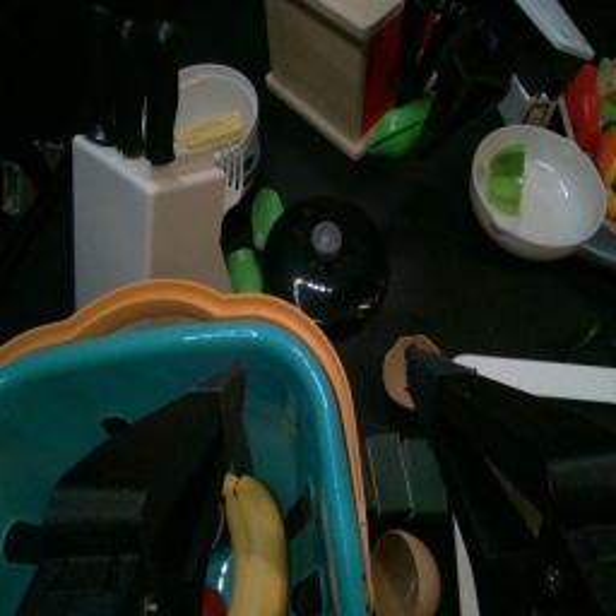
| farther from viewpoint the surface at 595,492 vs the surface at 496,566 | the surface at 496,566 |
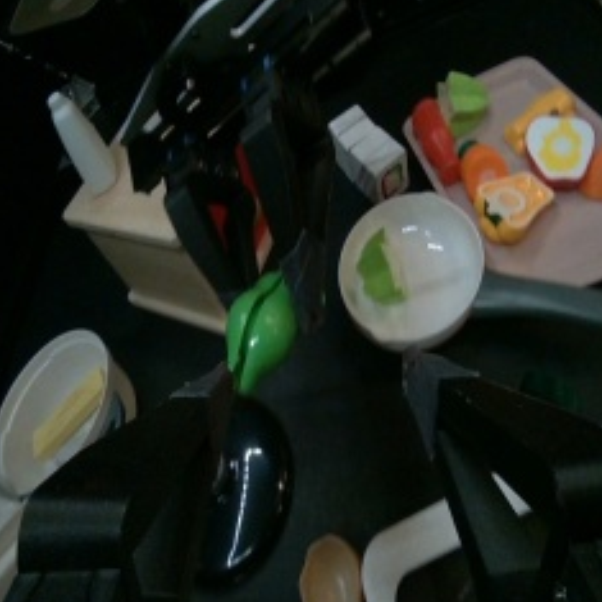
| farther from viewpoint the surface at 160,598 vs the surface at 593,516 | the surface at 160,598 |
